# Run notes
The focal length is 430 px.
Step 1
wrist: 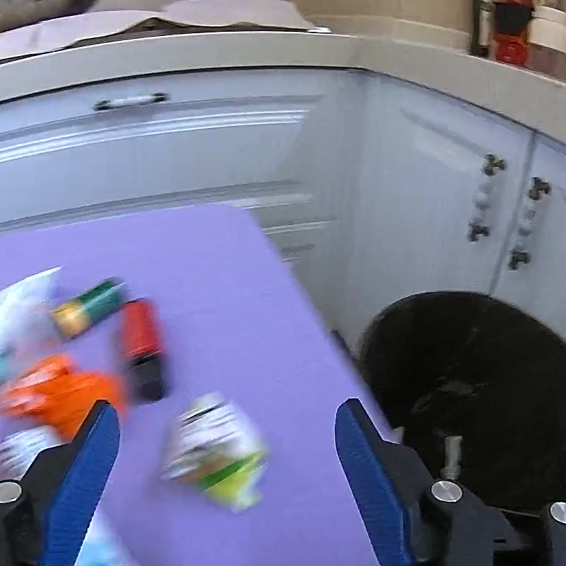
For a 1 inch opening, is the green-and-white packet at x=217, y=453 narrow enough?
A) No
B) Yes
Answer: A)
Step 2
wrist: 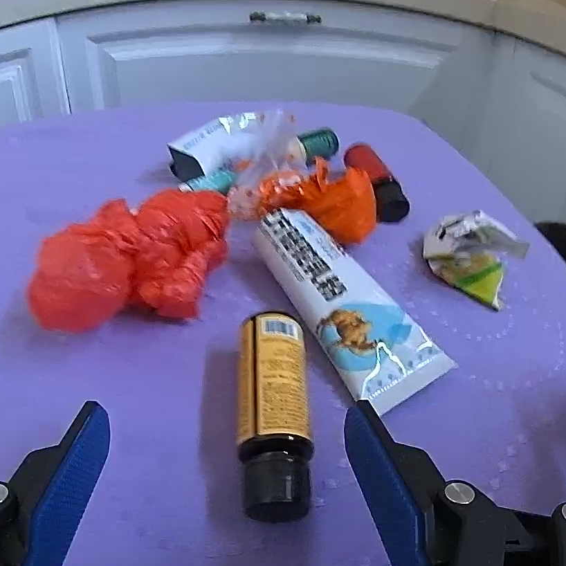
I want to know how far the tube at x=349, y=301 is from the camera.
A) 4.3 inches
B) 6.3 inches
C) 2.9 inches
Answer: B)
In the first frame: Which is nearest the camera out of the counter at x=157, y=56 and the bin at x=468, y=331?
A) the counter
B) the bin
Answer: B)
